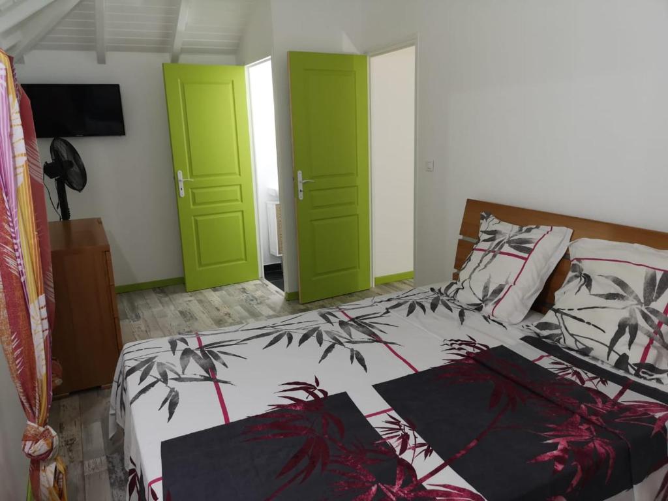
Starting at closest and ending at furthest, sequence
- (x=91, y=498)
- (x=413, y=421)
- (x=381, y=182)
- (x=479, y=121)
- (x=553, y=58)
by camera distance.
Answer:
(x=413, y=421), (x=91, y=498), (x=553, y=58), (x=479, y=121), (x=381, y=182)

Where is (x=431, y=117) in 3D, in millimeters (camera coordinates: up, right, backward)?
(911, 669, -3336)

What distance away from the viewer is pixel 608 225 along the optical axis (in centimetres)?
217

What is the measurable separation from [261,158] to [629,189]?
3.65 metres

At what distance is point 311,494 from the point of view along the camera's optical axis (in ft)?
4.06

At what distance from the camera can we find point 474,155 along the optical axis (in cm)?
301

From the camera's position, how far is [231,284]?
480 cm

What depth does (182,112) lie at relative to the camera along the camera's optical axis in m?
4.24

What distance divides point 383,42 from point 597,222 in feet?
7.56

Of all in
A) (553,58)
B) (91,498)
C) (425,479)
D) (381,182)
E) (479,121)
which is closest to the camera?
(425,479)

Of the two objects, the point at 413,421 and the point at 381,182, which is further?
the point at 381,182

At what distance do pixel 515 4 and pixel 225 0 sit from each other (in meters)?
2.40

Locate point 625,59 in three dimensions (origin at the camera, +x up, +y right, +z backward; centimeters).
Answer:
(83, 126, -210)

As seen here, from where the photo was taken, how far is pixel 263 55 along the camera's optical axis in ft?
13.2

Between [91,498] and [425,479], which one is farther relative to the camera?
[91,498]

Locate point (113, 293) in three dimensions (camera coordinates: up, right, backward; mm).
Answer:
(-252, -1281, -2828)

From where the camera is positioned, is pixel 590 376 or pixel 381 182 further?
pixel 381 182

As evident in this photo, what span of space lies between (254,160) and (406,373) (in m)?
3.37

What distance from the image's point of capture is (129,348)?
212 centimetres

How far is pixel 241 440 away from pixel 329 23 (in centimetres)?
347

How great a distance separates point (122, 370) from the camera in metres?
1.98

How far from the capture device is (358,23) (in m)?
4.03

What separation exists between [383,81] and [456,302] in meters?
2.44
